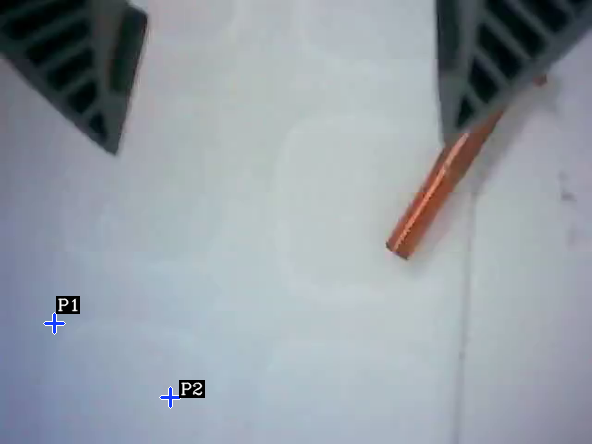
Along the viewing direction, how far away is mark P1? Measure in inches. 10.9 inches
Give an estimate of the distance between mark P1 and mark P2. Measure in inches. 3.6 inches
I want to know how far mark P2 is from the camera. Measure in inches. 10.9 inches
